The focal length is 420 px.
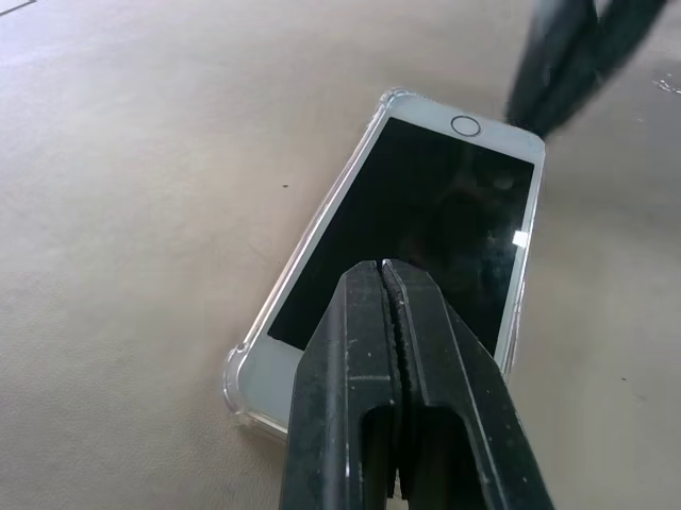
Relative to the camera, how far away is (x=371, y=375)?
60 mm

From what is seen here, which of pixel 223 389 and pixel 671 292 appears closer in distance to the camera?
pixel 223 389

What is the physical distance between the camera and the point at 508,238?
12.1 cm

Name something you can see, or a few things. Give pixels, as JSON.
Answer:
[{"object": "clear case", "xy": [242, 396]}]

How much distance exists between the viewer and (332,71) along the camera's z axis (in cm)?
17.2

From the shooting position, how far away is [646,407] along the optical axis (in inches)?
3.93

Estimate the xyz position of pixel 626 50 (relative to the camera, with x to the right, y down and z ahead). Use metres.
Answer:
(0.087, -0.063, 0.125)

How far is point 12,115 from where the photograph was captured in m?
0.14

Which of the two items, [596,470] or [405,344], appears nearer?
[405,344]

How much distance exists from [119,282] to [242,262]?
0.03 metres

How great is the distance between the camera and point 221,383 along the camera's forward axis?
9.7 cm

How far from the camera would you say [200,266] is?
115 millimetres

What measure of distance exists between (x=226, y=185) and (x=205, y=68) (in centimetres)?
6.5

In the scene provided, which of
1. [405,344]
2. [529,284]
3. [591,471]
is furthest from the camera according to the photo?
[529,284]

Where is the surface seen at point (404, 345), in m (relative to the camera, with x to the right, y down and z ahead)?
(0.010, 0.014, 0.064)

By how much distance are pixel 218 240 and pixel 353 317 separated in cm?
6.4

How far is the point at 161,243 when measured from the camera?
0.387ft

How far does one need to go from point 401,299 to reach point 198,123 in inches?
4.30
